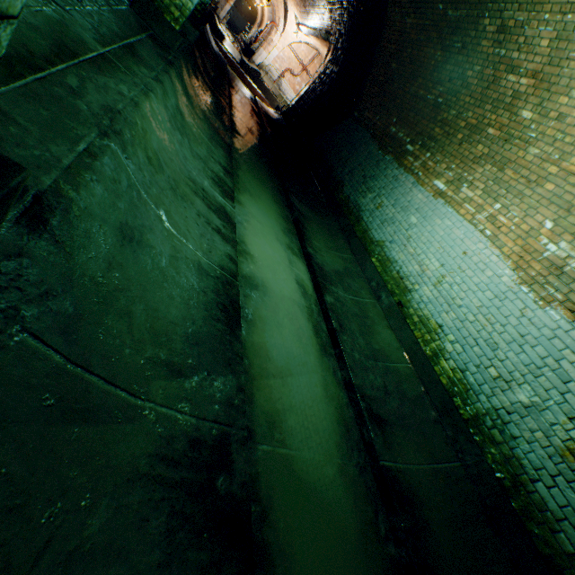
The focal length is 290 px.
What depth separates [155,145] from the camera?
229cm

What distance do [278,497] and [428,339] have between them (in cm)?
345

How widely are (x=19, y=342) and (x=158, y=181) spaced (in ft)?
5.34

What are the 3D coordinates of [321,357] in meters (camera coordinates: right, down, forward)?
(0.38, 0.78, 3.21)

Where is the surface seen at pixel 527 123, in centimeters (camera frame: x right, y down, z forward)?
(373, -255, 446)

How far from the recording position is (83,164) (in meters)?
1.35

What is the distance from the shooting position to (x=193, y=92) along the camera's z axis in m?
4.45

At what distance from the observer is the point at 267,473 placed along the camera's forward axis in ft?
5.73

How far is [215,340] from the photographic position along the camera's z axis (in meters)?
1.86

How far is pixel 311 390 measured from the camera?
2658 mm

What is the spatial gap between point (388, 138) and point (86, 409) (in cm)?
822

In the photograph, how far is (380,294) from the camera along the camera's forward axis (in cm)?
516

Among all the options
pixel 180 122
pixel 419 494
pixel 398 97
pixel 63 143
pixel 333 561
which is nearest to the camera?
pixel 63 143

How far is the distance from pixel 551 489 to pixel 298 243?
14.2 feet

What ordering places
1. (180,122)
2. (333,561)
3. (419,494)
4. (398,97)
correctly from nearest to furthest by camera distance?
1. (333,561)
2. (419,494)
3. (180,122)
4. (398,97)

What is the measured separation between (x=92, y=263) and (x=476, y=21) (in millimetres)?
7532

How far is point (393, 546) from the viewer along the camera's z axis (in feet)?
7.42

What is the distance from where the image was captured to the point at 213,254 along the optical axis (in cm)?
243

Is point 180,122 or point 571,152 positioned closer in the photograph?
point 180,122

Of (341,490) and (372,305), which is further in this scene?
(372,305)

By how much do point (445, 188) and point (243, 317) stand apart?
489 cm

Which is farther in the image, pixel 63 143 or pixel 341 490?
pixel 341 490

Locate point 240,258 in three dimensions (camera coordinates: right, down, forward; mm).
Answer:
(-507, -314, 3090)
